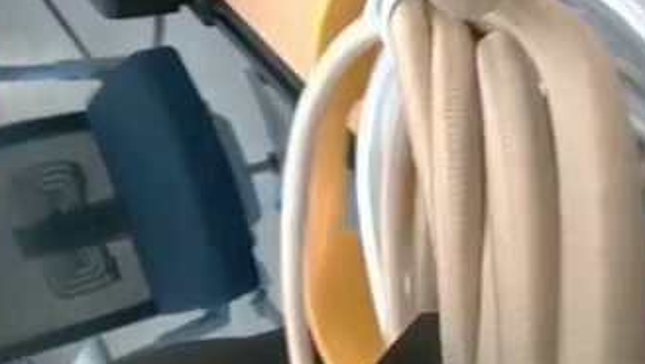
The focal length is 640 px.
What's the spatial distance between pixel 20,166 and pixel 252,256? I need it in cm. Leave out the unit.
58.5
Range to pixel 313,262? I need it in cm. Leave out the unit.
19.9
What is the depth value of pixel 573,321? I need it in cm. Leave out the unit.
6.4
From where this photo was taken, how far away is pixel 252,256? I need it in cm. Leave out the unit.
126.3
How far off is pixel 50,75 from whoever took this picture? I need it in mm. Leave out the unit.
1339
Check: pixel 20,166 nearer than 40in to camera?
no
